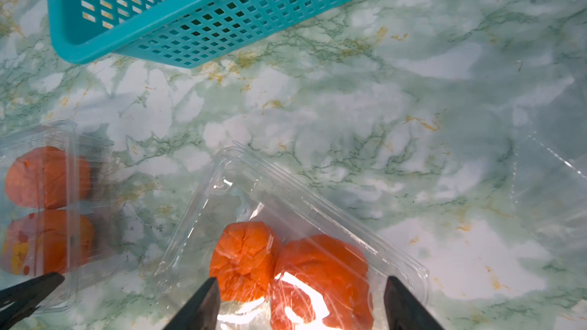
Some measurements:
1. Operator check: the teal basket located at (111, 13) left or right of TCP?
left
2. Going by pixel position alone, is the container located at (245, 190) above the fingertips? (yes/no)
yes
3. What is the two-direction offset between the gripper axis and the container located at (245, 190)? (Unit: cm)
left 5.2 cm, down 5.0 cm
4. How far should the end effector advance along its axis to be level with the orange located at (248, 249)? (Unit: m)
approx. 0.075 m
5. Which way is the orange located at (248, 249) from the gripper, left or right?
left
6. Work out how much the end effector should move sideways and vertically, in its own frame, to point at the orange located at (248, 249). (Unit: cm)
left 3.8 cm, down 5.8 cm
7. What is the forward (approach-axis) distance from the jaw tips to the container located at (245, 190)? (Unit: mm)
approx. 139 mm
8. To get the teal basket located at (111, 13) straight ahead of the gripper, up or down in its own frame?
up
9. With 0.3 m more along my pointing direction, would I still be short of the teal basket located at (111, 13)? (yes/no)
no
